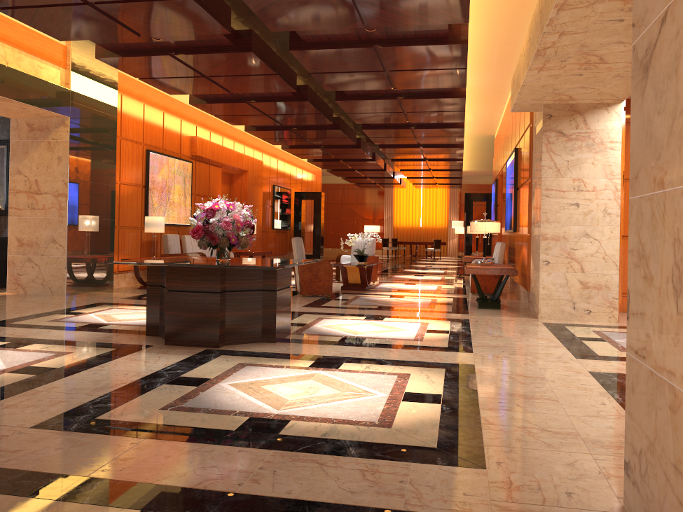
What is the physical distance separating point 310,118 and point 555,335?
279 inches

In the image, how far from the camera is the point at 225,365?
15.8ft

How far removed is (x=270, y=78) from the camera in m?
8.97

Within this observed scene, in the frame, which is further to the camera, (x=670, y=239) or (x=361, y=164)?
(x=361, y=164)

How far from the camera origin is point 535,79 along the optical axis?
6615 mm

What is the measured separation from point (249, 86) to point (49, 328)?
4.81m

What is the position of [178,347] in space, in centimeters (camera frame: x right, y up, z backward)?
(-144, -81, -554)

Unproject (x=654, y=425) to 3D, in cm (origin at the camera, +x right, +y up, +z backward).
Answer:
(104, -56, -208)

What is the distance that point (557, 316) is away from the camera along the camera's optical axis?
25.8ft

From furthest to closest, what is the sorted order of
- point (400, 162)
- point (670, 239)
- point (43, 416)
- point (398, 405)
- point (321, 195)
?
point (321, 195)
point (400, 162)
point (398, 405)
point (43, 416)
point (670, 239)

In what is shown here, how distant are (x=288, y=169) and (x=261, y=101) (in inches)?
437

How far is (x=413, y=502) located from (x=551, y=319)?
5.94 meters

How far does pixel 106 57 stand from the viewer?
802cm

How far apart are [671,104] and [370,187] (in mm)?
27634

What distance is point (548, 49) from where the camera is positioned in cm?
554

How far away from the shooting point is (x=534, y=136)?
8719 mm

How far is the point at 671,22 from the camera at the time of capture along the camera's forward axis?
1.94 meters

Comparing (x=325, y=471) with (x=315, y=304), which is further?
(x=315, y=304)

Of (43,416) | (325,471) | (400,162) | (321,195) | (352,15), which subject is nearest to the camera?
(325,471)

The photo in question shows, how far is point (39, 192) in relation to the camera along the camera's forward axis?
376 inches

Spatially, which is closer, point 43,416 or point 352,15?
point 43,416

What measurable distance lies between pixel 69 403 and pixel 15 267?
6.96 metres

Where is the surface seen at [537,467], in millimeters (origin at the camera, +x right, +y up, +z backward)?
(882, -950, -2837)
